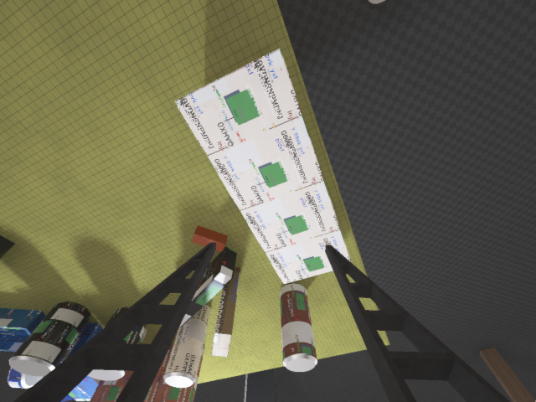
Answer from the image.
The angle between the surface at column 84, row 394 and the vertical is 90 deg.
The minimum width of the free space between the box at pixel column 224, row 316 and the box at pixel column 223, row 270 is 5 millimetres.
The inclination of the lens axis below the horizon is 58 deg.
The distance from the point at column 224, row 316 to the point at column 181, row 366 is 131 millimetres.
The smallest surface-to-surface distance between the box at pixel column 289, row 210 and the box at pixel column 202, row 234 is 83 millimetres.
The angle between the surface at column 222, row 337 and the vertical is 89 deg.
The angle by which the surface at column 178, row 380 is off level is 0 deg.
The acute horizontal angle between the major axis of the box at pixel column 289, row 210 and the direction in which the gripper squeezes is 66 deg.
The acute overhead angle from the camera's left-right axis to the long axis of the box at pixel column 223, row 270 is 52 deg.
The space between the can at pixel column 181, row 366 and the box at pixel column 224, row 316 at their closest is 62 millimetres.
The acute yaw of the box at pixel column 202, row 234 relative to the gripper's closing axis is 25 deg.
